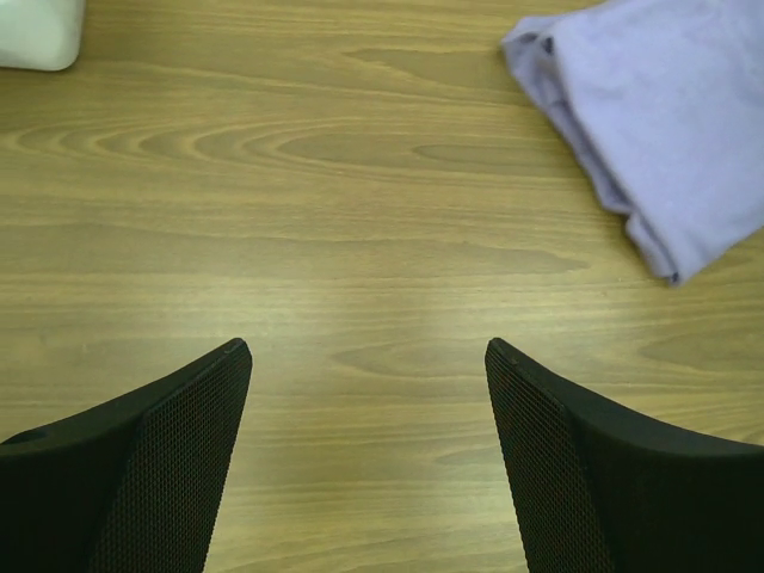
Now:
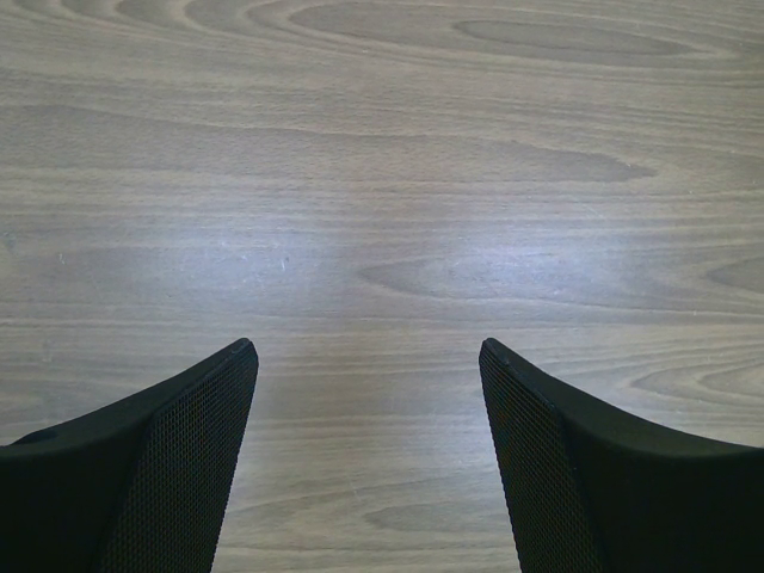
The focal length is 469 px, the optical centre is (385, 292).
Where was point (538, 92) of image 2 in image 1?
[485, 201]
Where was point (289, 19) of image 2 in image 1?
[278, 149]
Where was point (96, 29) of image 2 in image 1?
[122, 162]
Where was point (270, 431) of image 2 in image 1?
[255, 497]
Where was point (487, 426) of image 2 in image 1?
[448, 490]
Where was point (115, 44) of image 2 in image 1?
[137, 173]
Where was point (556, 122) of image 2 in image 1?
[501, 225]
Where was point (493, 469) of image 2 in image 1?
[454, 530]
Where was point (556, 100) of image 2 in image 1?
[500, 207]
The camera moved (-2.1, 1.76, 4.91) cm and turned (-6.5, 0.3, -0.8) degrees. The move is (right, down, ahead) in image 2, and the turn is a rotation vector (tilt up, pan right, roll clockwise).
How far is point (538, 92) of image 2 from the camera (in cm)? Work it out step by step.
Match in image 1: (485, 201)
Lens distortion: small
With the camera's turn undone = (485, 201) rotated by (6.5, -0.3, 0.8) degrees = (487, 146)
Shift in y = 146 - 92 = 54 px
Pixels from centre = 146 - 292 = -146 px
Depth = (focal length * move down - pixels from centre * move ahead) / shift = (469 * 1.76 - (-146) * 4.91) / 54 = (825.44 - (-716.86)) / 54 = 1542.3 / 54 = 28.6 cm
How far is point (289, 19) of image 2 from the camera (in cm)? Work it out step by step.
Match in image 1: (278, 149)
Lens distortion: small
With the camera's turn undone = (278, 149) rotated by (6.5, -0.3, 0.8) degrees = (273, 87)
Shift in y = 87 - 19 = 68 px
Pixels from centre = 87 - 292 = -205 px
Depth = (focal length * move down - pixels from centre * move ahead) / shift = (469 * 1.76 - (-205) * 4.91) / 68 = (825.44 - (-1006.55)) / 68 = 1831.99 / 68 = 26.9 cm
